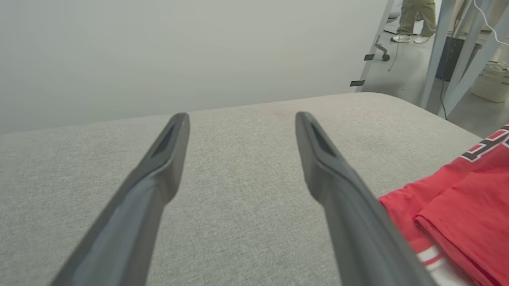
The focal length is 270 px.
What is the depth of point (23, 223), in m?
0.227
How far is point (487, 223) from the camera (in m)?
0.239
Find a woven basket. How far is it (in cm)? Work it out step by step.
Location: (496, 80)
Opposite edges: (487, 100), (508, 63)
Apparent span = √((508 − 487)² + (100 − 63)²) = 43 px
Actual span ≈ 27.8 cm
Distance from the camera = focal length × actual span / apparent span = 270 × 27.8 / 43 = 174.6 cm
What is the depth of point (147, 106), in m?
0.657
